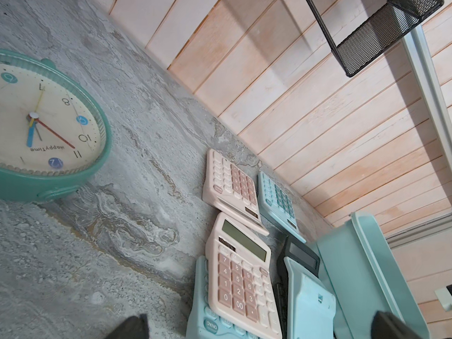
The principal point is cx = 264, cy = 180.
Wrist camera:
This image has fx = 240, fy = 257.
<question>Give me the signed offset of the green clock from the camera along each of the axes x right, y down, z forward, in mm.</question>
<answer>[-190, -44, 188]</answer>
